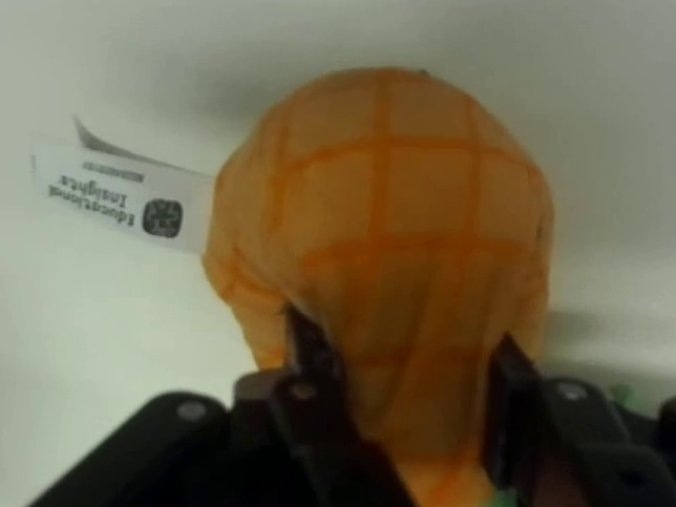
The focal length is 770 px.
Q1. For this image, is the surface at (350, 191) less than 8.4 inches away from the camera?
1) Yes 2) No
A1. 1)

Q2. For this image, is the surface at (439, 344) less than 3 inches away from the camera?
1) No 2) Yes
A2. 1)

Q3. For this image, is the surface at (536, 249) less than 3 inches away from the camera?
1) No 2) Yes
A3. 1)

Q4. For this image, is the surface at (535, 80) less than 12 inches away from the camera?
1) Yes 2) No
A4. 1)

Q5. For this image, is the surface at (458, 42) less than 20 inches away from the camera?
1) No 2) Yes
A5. 2)

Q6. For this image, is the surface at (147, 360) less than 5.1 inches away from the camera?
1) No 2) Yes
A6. 1)

